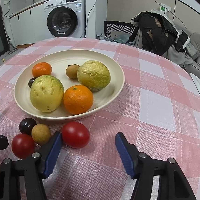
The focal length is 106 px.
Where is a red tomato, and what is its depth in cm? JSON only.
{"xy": [75, 134], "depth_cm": 10.4}
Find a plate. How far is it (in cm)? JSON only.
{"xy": [120, 85], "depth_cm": 15.0}
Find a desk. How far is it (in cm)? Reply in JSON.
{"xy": [152, 109], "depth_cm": 15.2}
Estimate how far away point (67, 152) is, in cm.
11.6
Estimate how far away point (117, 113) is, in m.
0.149
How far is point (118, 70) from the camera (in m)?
0.177
